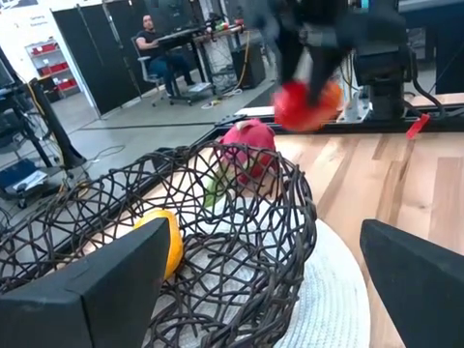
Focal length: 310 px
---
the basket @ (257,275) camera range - 0.337 metres
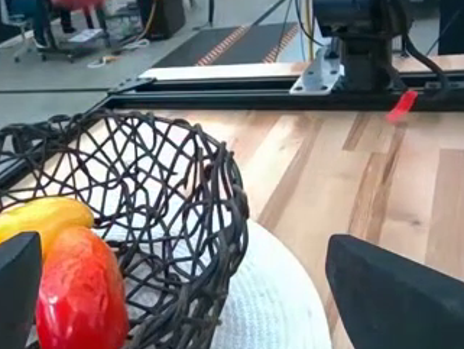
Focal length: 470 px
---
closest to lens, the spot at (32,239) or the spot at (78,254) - the spot at (32,239)
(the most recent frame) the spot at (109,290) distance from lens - 0.254 metres
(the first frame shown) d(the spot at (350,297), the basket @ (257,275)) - 0.097 metres
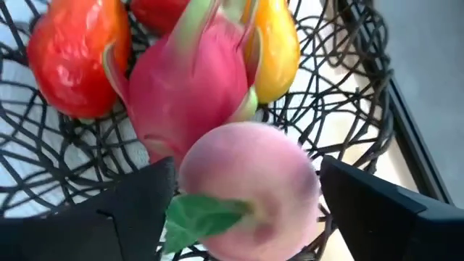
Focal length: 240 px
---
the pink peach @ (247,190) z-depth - 0.100 metres
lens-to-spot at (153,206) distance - 0.078 metres
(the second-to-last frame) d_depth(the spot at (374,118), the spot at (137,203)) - 0.107 metres
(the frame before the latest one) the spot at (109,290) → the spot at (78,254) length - 0.028 metres
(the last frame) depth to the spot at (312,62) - 0.274 metres
